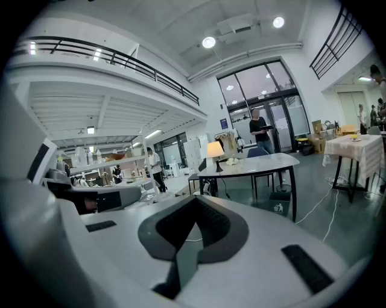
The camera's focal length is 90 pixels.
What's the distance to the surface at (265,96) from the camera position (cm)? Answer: 309.7
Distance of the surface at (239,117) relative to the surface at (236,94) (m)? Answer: 1.184
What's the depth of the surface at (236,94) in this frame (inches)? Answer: 148.8
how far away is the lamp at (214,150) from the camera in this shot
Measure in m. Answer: 1.035
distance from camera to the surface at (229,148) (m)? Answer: 3.788
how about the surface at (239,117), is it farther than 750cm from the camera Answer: no
